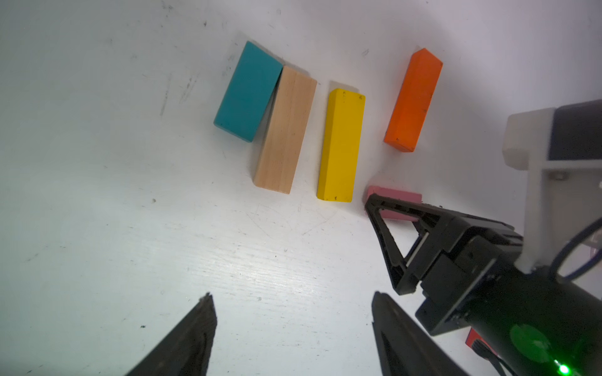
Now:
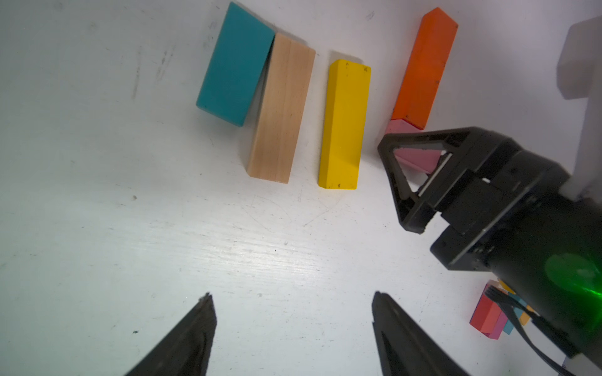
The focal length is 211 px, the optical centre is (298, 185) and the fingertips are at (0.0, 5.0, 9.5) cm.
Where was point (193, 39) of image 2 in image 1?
[214, 69]
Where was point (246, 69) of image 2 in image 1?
[257, 95]
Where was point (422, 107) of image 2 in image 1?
[411, 132]
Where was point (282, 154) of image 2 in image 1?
[285, 167]
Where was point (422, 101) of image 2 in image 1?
[411, 127]
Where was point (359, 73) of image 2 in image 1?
[354, 100]
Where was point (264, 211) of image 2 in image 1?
[267, 219]
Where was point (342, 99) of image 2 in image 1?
[340, 122]
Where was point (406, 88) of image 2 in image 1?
[397, 115]
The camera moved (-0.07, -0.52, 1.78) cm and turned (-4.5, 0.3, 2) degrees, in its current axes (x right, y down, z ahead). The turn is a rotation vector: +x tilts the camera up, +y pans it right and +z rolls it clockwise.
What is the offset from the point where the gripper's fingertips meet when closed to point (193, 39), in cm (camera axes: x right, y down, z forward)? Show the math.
Match in image 1: (214, 69)
Lens distortion: small
Corrected for the turn = (214, 69) rotated by (4.5, -0.3, -2) degrees = (204, 49)
Disparity in x = 204 - 193 = 11 px
Pixels from centre = 204 - 298 = -94 px
Depth = (focal length × move right - pixels from centre × move ahead) / disparity = (211 × (-0.07) - (-94) × 1.78) / 11 = (-14.77 - (-167.32)) / 11 = 152.55 / 11 = 13.9 cm
Right of the camera ≈ -7.0 cm
Down from the camera ≈ -9.1 cm
From the fingertips = (right, down, depth) - fingertips = (-7.0, -9.1, 13.9) - (0.0, 5.0, 9.5) = (-7.0, -14.1, 4.4) cm
Between the fingers? no
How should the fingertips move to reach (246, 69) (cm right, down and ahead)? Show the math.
Match in image 1: (257, 95)
Lens distortion: small
Corrected for the turn = (257, 95) rotated by (4.5, -0.3, -2) degrees = (251, 76)
Disparity in y = 76 - 69 = 7 px, too small to triangulate
Estimated depth ≈ 13.2 cm
Right of the camera ≈ -3.3 cm
Down from the camera ≈ -6.8 cm
From the fingertips = (right, down, depth) - fingertips = (-3.3, -6.8, 13.2) - (0.0, 5.0, 9.5) = (-3.3, -11.8, 3.7) cm
Between the fingers? no
